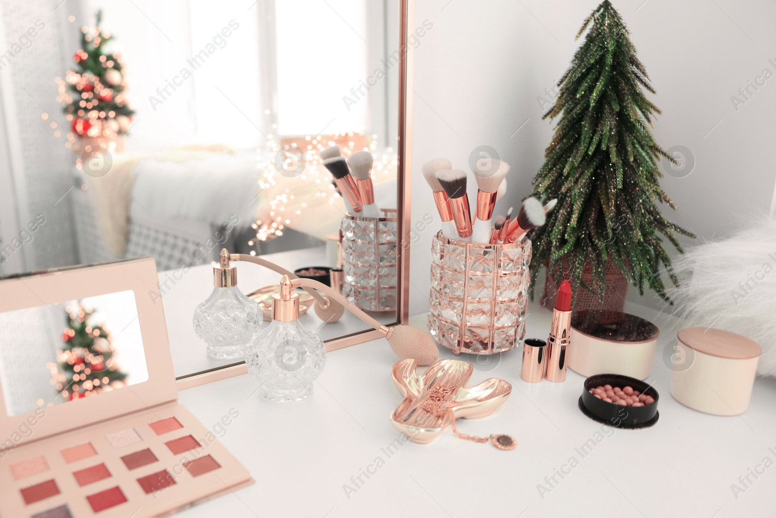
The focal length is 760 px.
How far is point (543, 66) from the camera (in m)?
0.940
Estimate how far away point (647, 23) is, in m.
0.941
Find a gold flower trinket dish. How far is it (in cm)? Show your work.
Position in the image: (444, 401)
Edge pixels: (399, 392), (497, 407)
Span in the image = √((497 - 399)² + (407 - 392)²) = 99 px
True span ≈ 8.8 cm
Distance = focal length × true span / span in the image = 760 × 8.8 / 99 = 67.6 cm
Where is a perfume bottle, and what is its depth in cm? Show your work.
Position in the image: (285, 352)
Edge pixels: (285, 401), (287, 275)
Span in the image = √((287 - 285)² + (401 - 275)²) = 126 px
True span ≈ 11.1 cm
Distance = focal length × true span / span in the image = 760 × 11.1 / 126 = 67.0 cm
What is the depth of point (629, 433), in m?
0.650
